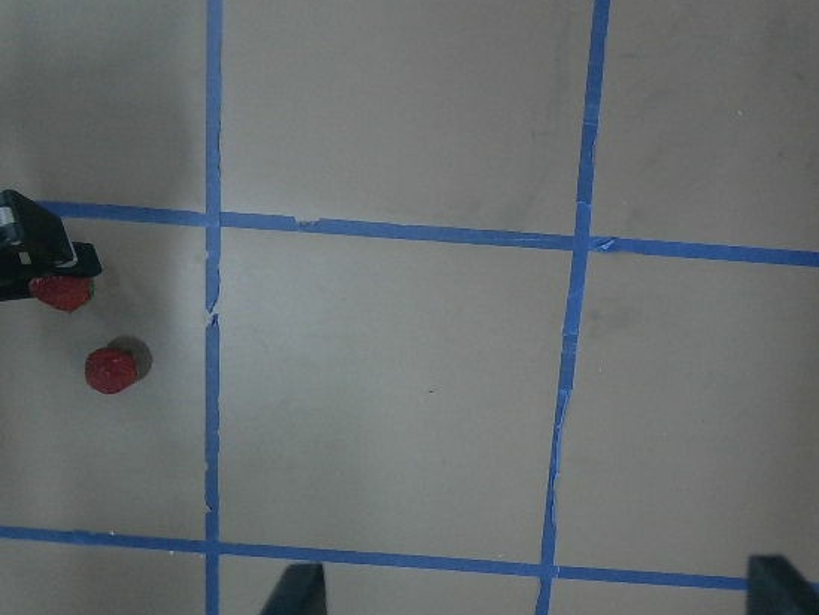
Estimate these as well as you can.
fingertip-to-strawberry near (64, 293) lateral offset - left: 27.3 centimeters
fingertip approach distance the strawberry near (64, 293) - 27.3 centimeters
